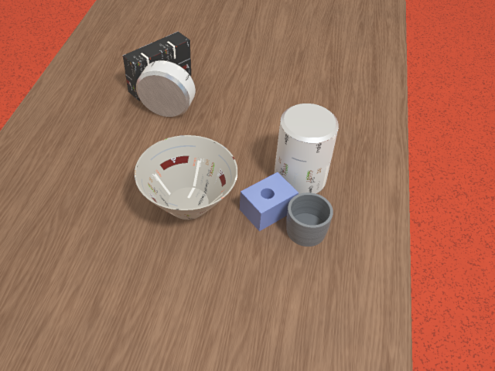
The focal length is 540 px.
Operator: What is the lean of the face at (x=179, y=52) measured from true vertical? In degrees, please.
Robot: 0
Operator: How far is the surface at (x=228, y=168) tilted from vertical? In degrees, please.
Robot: 28
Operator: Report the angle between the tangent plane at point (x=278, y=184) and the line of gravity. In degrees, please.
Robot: 90
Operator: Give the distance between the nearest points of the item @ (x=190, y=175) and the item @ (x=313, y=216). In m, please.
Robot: 0.073
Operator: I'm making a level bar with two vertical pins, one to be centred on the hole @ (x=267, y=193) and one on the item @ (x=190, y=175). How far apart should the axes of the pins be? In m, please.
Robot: 0.104
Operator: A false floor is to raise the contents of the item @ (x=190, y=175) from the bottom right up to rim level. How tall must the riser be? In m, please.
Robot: 0.062
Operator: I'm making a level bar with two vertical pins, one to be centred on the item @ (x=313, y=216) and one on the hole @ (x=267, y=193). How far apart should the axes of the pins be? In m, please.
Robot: 0.060
